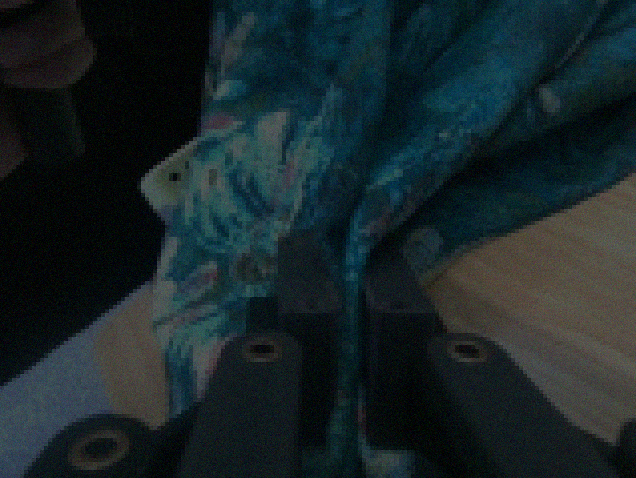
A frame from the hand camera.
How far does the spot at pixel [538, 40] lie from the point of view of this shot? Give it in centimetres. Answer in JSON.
{"result_cm": 10.9}
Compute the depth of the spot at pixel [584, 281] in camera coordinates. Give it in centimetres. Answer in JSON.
{"result_cm": 26.7}
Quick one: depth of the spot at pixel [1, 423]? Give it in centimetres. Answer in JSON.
{"result_cm": 131.4}
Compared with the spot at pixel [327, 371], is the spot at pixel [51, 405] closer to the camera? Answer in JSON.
{"result": false}
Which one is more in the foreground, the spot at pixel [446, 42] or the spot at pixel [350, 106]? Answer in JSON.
{"result": "spot at pixel [350, 106]"}
